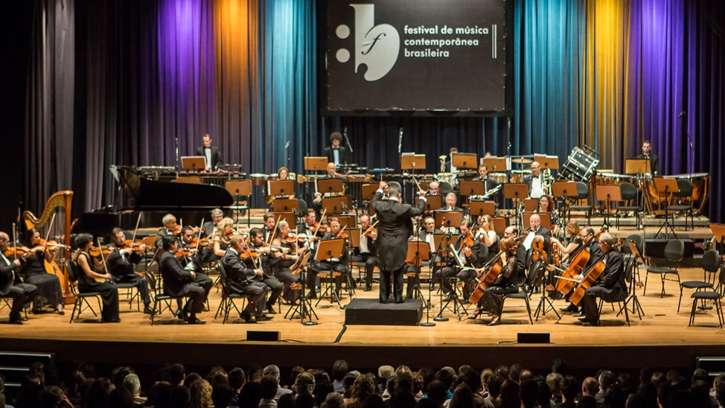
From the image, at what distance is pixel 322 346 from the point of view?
10122 millimetres

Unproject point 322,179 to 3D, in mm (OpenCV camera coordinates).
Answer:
(-622, -379, 15206)

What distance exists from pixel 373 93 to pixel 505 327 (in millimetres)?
9049

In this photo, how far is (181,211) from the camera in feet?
46.8

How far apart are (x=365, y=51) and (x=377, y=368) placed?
10452 millimetres

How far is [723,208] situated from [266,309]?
9.42m

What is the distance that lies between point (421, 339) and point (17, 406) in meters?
4.89

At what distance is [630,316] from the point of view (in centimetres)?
1192

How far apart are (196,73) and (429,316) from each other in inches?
396

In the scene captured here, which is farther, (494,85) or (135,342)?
(494,85)

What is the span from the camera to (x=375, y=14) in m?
19.4

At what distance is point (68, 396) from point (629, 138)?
1350 cm

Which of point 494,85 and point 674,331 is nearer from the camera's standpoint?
point 674,331

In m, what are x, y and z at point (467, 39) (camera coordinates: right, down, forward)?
(2.11, -3.30, 19.29)

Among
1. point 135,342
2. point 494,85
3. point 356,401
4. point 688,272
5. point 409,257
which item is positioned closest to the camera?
point 356,401

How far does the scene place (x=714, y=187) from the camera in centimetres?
1781

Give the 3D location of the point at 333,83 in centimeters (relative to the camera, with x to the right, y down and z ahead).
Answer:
(-58, -245, 1964)

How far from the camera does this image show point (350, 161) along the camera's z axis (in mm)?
19295

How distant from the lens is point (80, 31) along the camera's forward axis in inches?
707

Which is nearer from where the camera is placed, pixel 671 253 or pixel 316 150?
pixel 671 253

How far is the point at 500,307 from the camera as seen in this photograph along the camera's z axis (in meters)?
11.7

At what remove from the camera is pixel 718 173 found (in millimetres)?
17603

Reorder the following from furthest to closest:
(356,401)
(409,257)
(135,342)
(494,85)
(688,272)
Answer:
(494,85), (688,272), (409,257), (135,342), (356,401)
